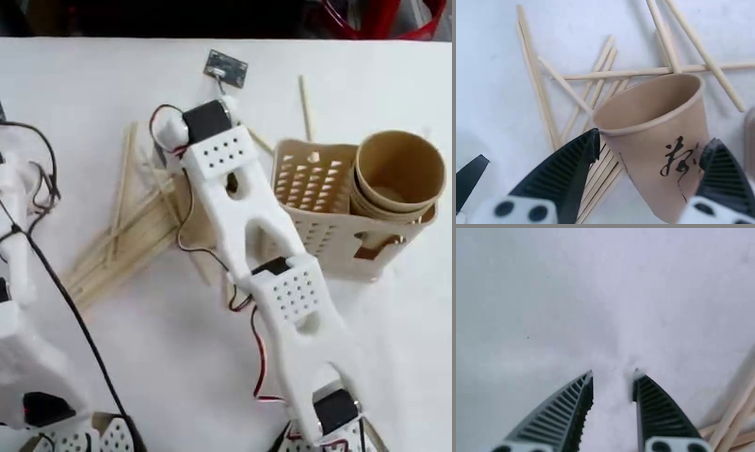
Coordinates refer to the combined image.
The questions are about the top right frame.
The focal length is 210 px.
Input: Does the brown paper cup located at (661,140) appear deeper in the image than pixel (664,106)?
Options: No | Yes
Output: No
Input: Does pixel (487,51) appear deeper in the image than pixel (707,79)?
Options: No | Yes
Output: Yes
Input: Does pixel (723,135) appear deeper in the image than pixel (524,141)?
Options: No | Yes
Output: No
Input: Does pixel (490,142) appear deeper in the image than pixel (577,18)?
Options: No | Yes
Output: Yes
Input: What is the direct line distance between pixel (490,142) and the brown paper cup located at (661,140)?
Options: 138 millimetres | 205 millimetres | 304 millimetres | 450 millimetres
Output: 205 millimetres
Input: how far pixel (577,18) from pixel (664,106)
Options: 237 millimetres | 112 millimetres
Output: 112 millimetres
